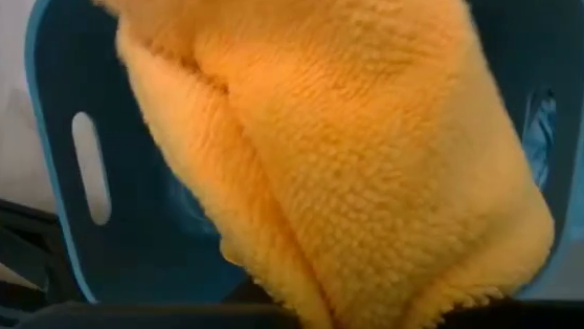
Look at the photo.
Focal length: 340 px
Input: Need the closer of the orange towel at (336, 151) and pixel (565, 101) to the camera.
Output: the orange towel at (336, 151)
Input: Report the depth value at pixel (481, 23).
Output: around 0.153 m
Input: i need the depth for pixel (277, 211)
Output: around 0.064 m
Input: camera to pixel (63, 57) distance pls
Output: around 0.128 m
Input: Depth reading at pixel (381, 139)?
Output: around 0.057 m
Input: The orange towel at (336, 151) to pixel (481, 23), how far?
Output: around 0.139 m
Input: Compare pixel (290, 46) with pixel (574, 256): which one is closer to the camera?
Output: pixel (290, 46)
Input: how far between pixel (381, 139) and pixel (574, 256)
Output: around 0.285 m
